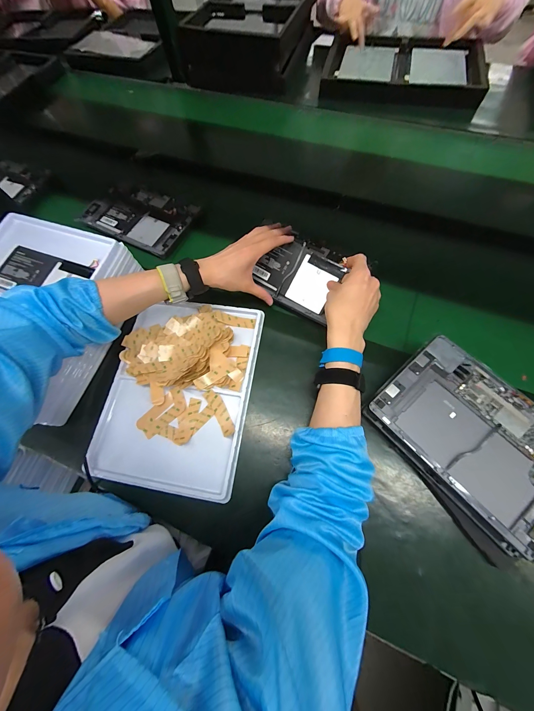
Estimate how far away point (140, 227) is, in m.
0.591
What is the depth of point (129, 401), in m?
0.429
